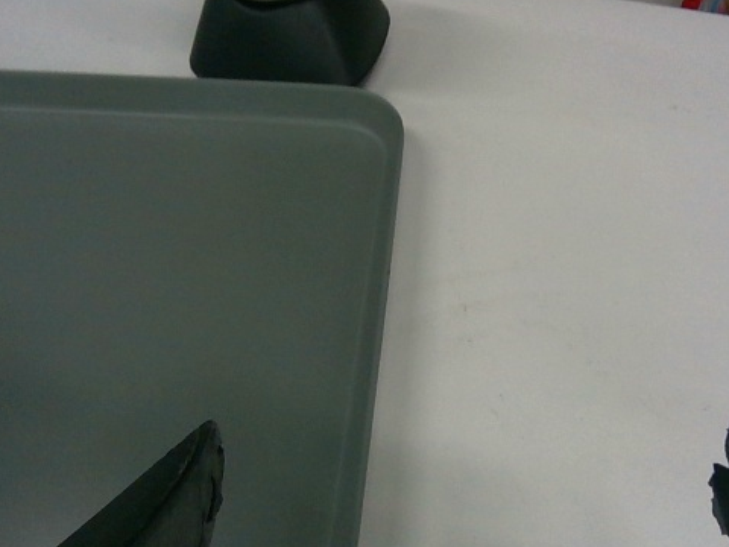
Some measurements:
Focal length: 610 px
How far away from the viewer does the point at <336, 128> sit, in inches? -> 11.7
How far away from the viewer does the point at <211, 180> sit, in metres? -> 0.285
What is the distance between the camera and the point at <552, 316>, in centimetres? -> 23.2
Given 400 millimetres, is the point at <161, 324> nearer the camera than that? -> yes
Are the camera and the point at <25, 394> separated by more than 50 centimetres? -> no
